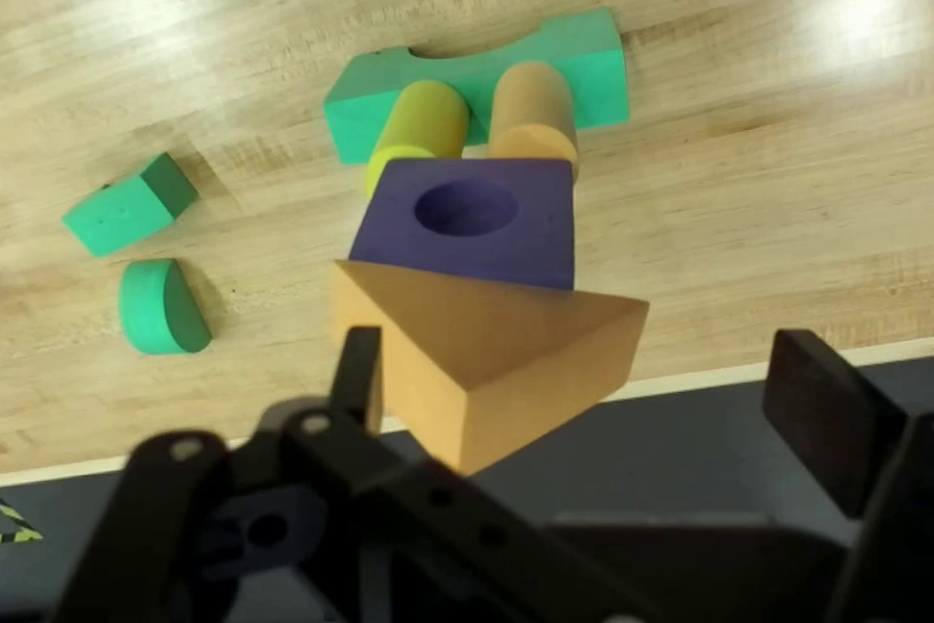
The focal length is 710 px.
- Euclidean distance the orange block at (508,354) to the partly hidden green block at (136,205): 13.6 in
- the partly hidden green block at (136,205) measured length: 3.2 in
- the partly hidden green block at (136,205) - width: 1.5 in
